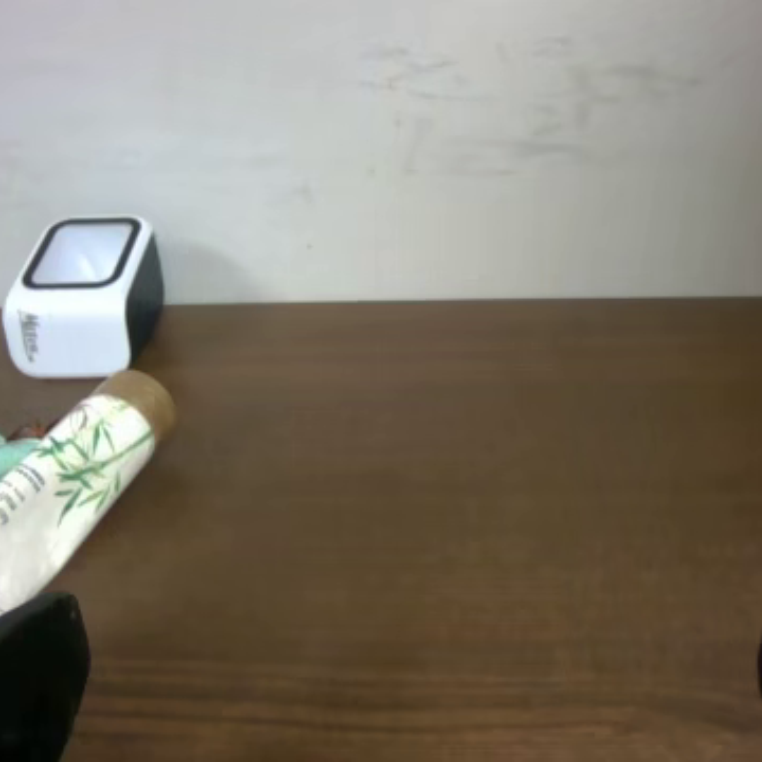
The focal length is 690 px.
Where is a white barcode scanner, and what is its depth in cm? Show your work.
Position in the image: (83, 299)
Edges: (8, 302), (164, 293)
Span in pixels = sqrt((164 - 8)**2 + (302 - 293)**2) = 156 px
True span ~ 12.2 cm
Depth = focal length * true span / span in pixels = 690 * 12.2 / 156 = 54.0 cm
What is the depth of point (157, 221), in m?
0.598
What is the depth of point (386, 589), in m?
0.327
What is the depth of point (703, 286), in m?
0.629
